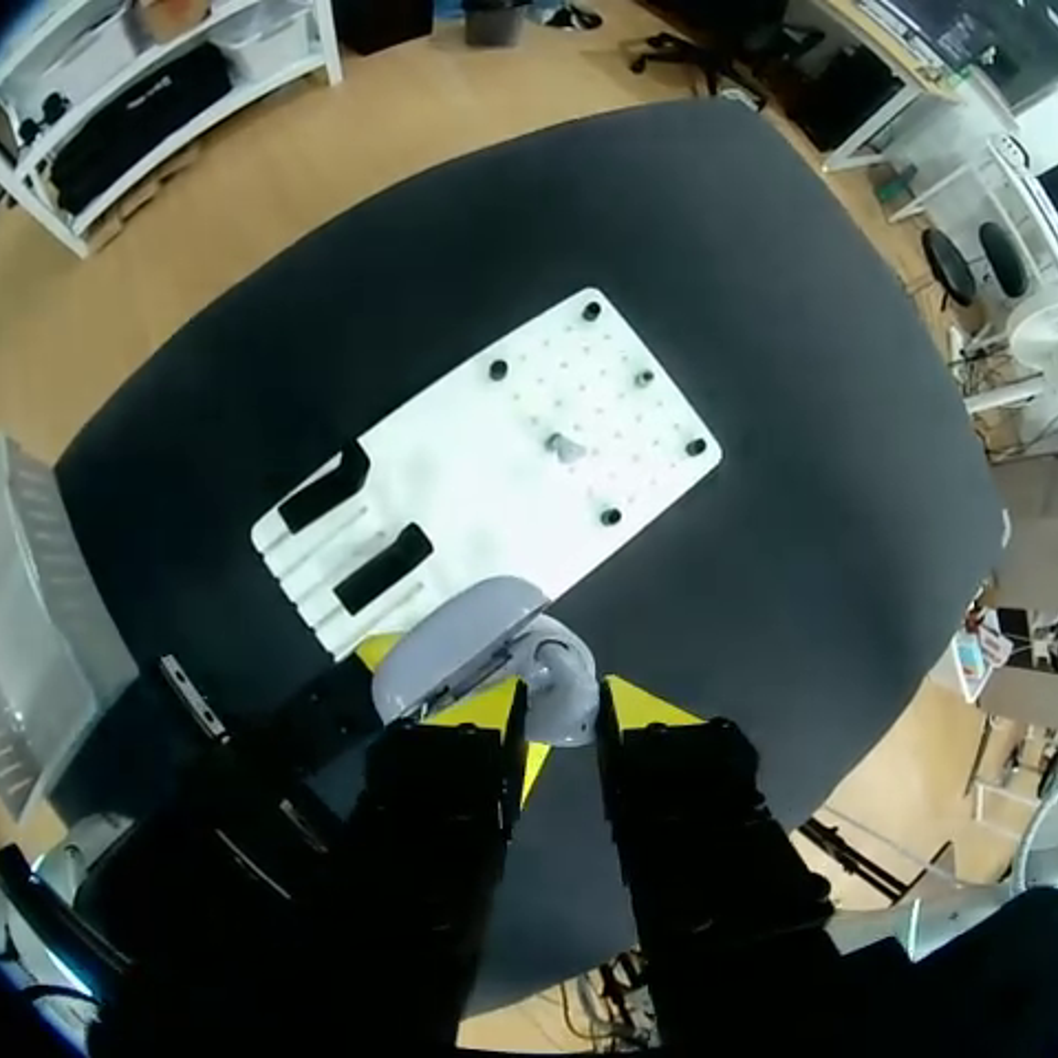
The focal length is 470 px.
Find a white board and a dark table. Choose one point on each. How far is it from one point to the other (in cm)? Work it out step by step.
White board: pixel (505, 463), depth: about 29.3 cm
Dark table: pixel (790, 289), depth: about 36.6 cm
Gap across the image: about 29.8 cm
Depth gap = 36.6 - 29.3 = 7.3 cm
Total distance = sqrt(gap across the image^2 + depth gap^2) = sqrt(29.8^2 + 7.3^2) = 30.7 cm
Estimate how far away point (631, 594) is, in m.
0.31
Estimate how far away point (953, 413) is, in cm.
42.1
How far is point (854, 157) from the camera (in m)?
1.36
